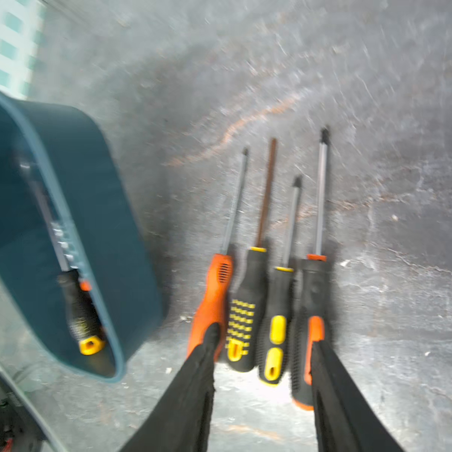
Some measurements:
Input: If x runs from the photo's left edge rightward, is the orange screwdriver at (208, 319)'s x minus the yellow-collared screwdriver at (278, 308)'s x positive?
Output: no
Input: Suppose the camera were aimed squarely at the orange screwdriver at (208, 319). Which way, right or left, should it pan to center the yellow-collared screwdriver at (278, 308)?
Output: right
